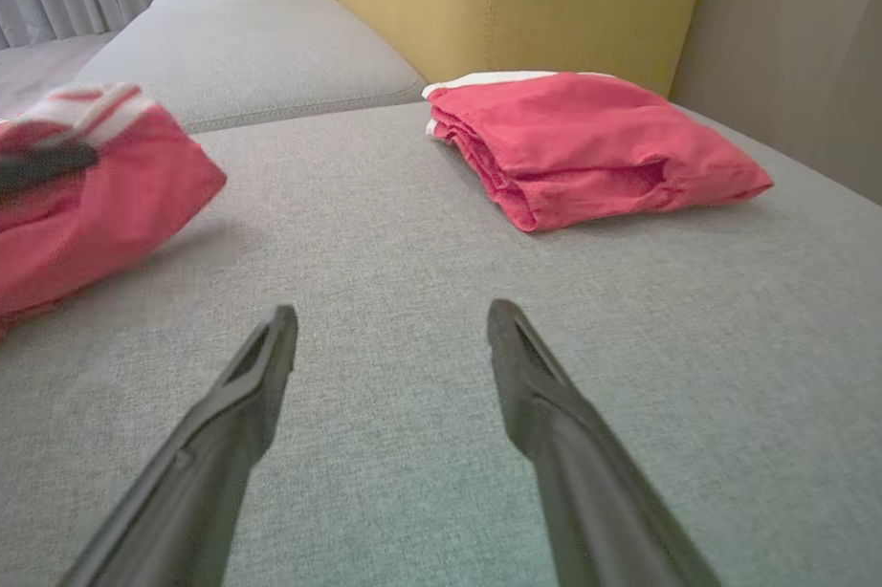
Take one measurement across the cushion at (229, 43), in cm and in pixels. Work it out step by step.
True size ≈ 48.7 cm
Edges: (85, 65), (365, 24)
Size in pixels = √((365 - 85)² + (65 - 24)²) = 283 px
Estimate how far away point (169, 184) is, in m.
0.237
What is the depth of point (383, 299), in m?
0.224
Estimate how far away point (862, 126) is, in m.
0.483
